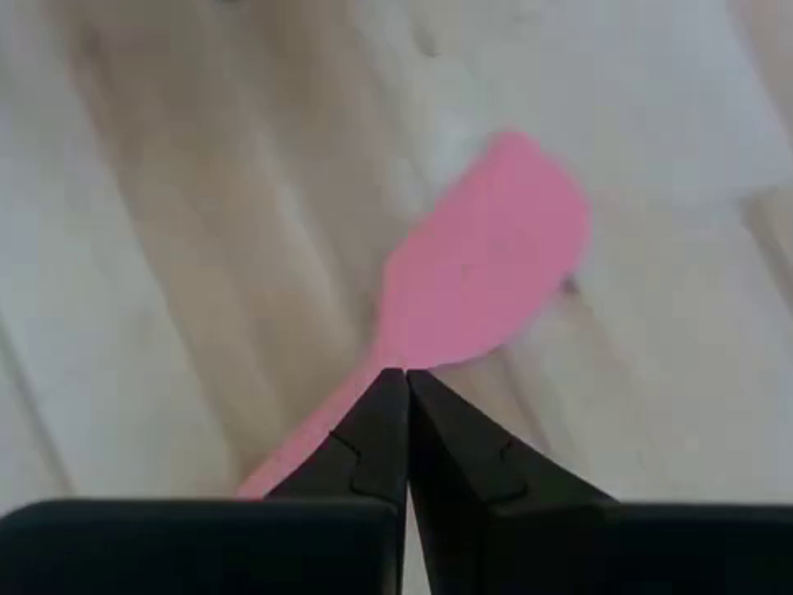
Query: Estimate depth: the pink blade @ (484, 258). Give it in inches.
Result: 5.8
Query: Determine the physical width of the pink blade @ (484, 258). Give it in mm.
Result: 39
